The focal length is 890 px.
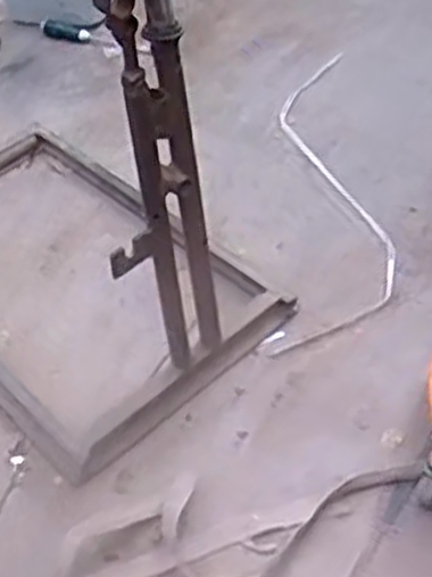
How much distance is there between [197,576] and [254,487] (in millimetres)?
121

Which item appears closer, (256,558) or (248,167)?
(256,558)

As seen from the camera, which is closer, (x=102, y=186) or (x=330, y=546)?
(x=330, y=546)

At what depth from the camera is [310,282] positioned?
1.18 metres

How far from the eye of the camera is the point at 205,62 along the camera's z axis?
55.13 inches

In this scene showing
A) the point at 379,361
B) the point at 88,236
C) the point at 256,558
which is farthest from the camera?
the point at 88,236

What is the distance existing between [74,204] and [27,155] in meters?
0.12

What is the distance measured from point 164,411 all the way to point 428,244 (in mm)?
433

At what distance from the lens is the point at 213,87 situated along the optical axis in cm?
137.3

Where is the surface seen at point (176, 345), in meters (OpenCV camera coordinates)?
(-0.045, 0.063, 1.024)

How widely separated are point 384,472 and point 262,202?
444 millimetres

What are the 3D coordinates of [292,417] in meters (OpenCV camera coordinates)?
(0.086, 0.144, 1.063)

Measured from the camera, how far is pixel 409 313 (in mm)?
1163

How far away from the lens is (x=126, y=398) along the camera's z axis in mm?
1044

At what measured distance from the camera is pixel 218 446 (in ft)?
3.40

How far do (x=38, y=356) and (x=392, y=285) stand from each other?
0.46m

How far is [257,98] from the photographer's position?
138.2 centimetres

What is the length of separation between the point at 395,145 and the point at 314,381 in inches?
18.41

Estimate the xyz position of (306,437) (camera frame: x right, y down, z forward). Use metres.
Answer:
(0.099, 0.164, 1.047)

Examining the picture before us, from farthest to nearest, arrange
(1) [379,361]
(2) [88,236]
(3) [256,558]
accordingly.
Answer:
(2) [88,236] → (1) [379,361] → (3) [256,558]

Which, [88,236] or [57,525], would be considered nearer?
[57,525]

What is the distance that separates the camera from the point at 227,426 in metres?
1.05

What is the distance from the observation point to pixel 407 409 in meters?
1.06
